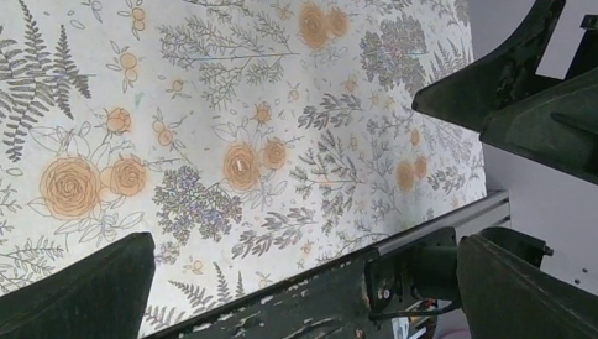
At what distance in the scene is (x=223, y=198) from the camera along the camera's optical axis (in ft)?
1.44

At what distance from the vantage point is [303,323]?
0.50 meters

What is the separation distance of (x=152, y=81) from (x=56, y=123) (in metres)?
0.08

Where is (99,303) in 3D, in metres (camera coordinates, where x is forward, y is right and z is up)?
(0.114, -0.042, -0.029)

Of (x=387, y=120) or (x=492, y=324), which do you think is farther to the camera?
(x=387, y=120)

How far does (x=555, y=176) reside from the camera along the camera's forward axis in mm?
819

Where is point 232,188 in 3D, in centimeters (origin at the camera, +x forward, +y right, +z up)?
(44.8, -5.5, -1.6)

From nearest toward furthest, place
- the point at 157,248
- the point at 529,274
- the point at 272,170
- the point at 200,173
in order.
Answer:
the point at 529,274, the point at 157,248, the point at 200,173, the point at 272,170

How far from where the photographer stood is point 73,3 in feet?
1.17

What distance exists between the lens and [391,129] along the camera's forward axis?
0.63 meters

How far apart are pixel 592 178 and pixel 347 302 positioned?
0.34 meters

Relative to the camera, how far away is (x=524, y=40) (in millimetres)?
345

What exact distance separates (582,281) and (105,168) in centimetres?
74.9

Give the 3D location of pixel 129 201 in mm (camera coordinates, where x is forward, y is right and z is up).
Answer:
(378, -120, -22)

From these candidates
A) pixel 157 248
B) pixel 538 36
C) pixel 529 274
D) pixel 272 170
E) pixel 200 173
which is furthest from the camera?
pixel 272 170

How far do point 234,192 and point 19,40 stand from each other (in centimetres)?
19.4

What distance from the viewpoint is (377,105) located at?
2.002 ft

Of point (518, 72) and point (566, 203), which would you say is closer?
point (518, 72)

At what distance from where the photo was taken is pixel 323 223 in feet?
1.74

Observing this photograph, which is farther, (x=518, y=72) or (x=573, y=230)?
(x=573, y=230)

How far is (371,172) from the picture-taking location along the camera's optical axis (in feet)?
1.96

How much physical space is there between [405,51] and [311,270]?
309 mm

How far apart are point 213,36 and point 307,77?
0.382 feet
